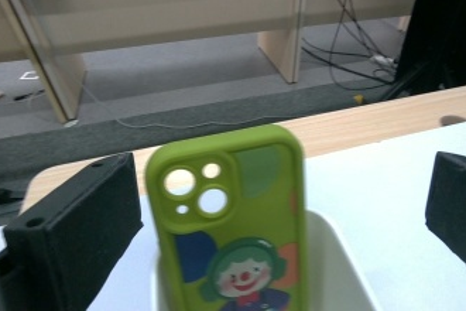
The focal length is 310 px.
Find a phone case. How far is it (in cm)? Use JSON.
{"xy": [232, 219], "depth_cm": 15.1}
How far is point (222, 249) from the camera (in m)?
0.155
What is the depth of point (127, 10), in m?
1.313
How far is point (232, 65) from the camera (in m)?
1.993
